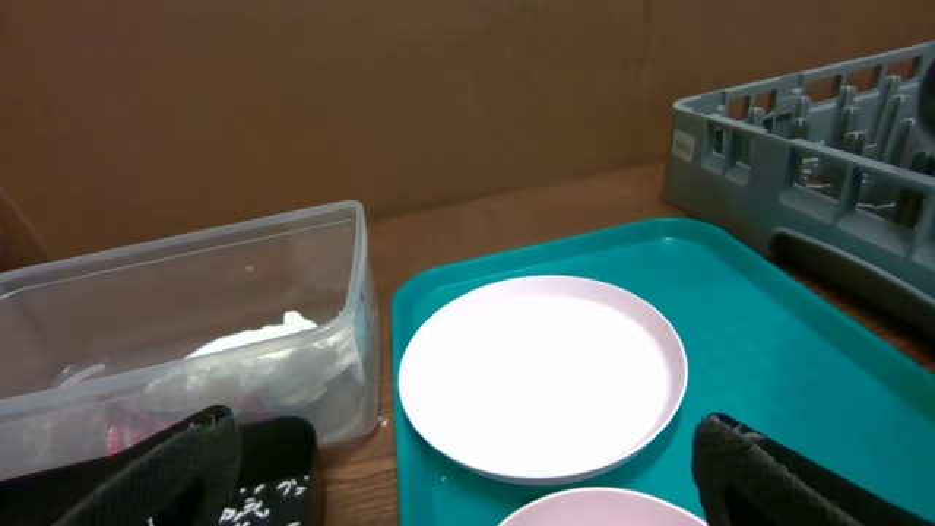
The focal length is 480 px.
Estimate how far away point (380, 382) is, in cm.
34.6
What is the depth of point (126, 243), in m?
0.611
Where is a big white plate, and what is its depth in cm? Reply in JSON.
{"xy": [544, 367], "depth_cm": 33.2}
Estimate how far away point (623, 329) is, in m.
0.344
